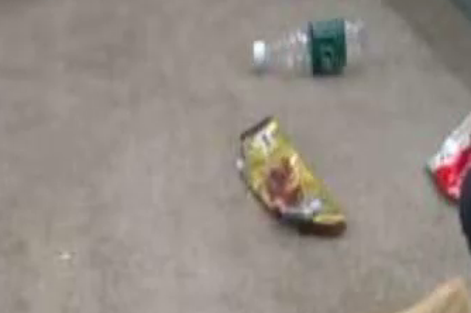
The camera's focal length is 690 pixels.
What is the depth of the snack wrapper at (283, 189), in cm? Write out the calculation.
Real size ~ 7.6 cm
Opposite edges: (263, 205), (311, 170)
Apparent size = sqrt((311 - 263)**2 + (205 - 170)**2) = 59 px
Depth = focal length * real size / apparent size = 690 * 7.6 / 59 = 88.9 cm
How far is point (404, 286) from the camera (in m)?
0.740
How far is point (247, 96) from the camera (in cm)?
109.8
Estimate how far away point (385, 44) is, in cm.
121.7
